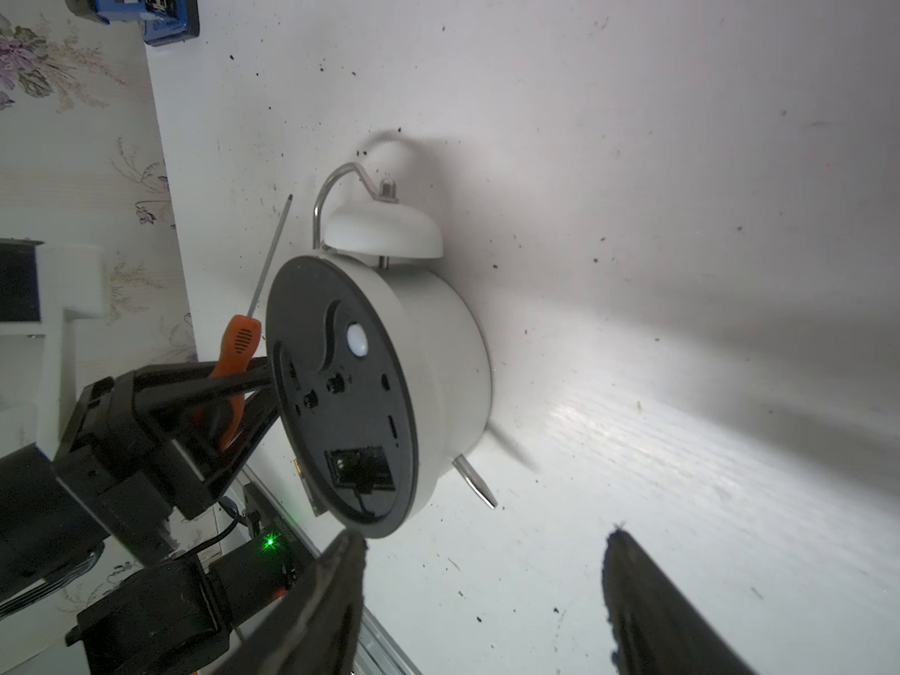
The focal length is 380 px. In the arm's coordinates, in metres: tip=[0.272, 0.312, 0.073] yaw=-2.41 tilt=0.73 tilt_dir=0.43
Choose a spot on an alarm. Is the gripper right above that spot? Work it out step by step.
Alarm: at (376, 381)
Where the gripper would land: (592, 440)
Error right in the image ~ -0.063 m
Error up in the image ~ 0.021 m
Image right, in the arm's axes = (cos(yaw), sin(yaw)) = (cos(-2.41), sin(-2.41)) = (-0.744, -0.668)
Image up, in the arm's axes = (-sin(yaw), cos(yaw)) = (0.668, -0.744)
Move = error right * image right + error up * image up = -0.063 * (-0.744, -0.668) + 0.021 * (0.668, -0.744) = (0.061, 0.026) m
Goal = tip + move = (0.272, 0.312) + (0.061, 0.026) = (0.333, 0.338) m
Length of the move = sqrt(0.061**2 + 0.026**2) = 0.066 m
Lined up (within 0.02 m)? 0.066 >= 0.02, so no
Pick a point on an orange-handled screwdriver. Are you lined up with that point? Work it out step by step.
Orange-handled screwdriver: at (237, 345)
Where the gripper would land: (592, 440)
Error right in the image ~ -0.192 m
Error up in the image ~ 0.010 m
Image right, in the arm's axes = (cos(yaw), sin(yaw)) = (cos(-2.41), sin(-2.41)) = (-0.744, -0.668)
Image up, in the arm's axes = (-sin(yaw), cos(yaw)) = (0.668, -0.744)
Move = error right * image right + error up * image up = -0.192 * (-0.744, -0.668) + 0.010 * (0.668, -0.744) = (0.150, 0.121) m
Goal = tip + move = (0.272, 0.312) + (0.150, 0.121) = (0.422, 0.433) m
Length of the move = sqrt(0.150**2 + 0.121**2) = 0.193 m
Lined up (within 0.02 m)? 0.193 >= 0.02, so no
